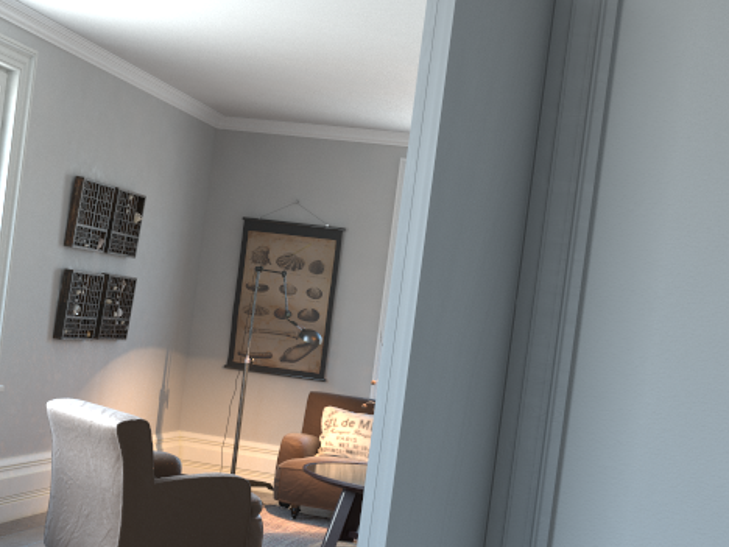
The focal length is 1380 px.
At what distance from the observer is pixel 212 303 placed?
10357 mm

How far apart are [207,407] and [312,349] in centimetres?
93

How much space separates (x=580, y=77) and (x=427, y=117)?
2.47ft

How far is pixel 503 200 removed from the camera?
2470mm

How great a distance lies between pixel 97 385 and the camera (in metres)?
8.71

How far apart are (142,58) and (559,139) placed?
5909mm

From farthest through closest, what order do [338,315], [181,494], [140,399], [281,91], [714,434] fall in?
[338,315] > [140,399] > [281,91] > [181,494] > [714,434]

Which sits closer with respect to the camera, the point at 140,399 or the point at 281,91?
the point at 281,91

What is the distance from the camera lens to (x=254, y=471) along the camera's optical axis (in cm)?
1018

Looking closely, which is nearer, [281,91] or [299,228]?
[281,91]

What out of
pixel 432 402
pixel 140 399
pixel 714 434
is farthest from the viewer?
pixel 140 399

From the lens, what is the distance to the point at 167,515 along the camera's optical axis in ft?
20.7

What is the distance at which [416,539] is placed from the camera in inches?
84.4

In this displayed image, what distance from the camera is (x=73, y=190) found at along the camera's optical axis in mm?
7997

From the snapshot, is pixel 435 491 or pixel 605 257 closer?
pixel 435 491

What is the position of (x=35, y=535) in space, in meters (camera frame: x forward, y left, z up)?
(7.26, 1.76, -1.40)

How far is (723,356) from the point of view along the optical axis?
260 cm

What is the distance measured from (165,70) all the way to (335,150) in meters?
1.97

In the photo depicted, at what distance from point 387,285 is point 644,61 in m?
7.42

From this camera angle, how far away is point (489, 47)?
2.23 m

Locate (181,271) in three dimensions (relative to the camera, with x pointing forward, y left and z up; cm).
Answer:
(1002, 133, 1)

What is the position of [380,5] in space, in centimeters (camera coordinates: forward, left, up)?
(610, -7, 117)

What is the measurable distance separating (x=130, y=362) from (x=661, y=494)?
22.8ft
